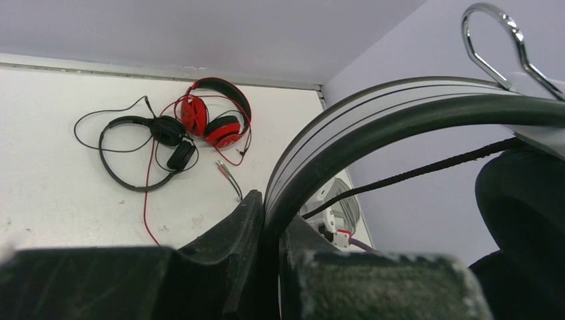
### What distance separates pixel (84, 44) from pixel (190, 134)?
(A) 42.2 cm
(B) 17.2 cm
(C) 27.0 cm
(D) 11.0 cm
C

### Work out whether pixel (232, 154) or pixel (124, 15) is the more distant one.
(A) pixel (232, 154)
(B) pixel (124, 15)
A

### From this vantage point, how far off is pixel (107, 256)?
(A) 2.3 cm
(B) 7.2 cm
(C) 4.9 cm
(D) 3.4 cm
D

